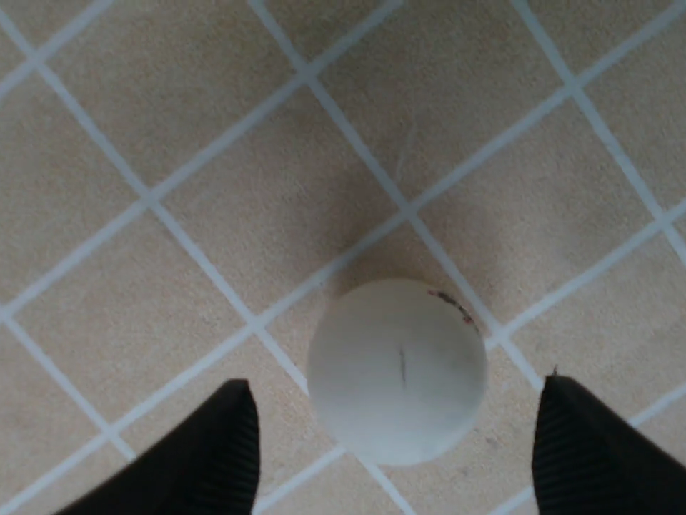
From where this photo was taken, how far away is point (424,132)? Tell me briefly.
Answer:
It's 0.152 m away.
Distance of point (216,101) from the lens? Tell me briefly.
Answer:
Around 0.153 m.
Looking at this photo, what's the depth of point (486,45)? Tell me briefly.
Answer:
0.148 m or so.
what is distance of point (421,46) to the camera
Tell me briefly.
Answer:
Around 0.149 m.
Give me the direct distance from point (216,101) to point (589,300). Tell me briefly.
Answer:
Best guess: 0.102 m.
Need depth of point (579,109) from the camera. Tell me briefly.
Answer:
Around 0.149 m.
